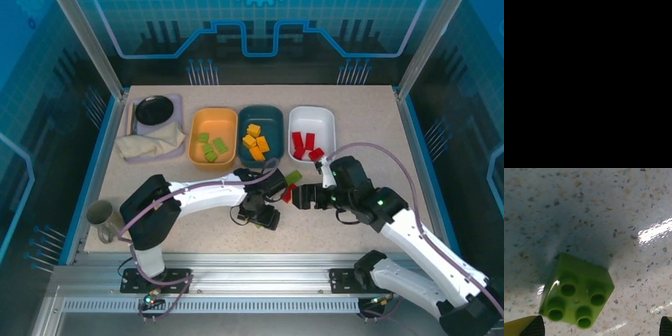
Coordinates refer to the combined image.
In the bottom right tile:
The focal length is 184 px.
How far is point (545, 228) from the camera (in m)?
0.098
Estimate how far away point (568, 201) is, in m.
0.094
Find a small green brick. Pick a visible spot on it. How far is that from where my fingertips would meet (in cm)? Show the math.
Where the fingertips would meet: pixel (602, 325), depth ~ 9.3 cm
Small green brick: pixel (576, 296), depth ~ 9.5 cm
Ahead = object depth - fingertip depth = 9.5 - 9.3 = 0.2 cm
Right of the fingertips ~ -1.3 cm
Down from the fingertips ~ -1.4 cm
Distance = sqrt(ahead**2 + right**2 + down**2) = sqrt(0.2**2 + (-1.3)**2 + (-1.4)**2) = 1.9 cm
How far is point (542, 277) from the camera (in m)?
0.109
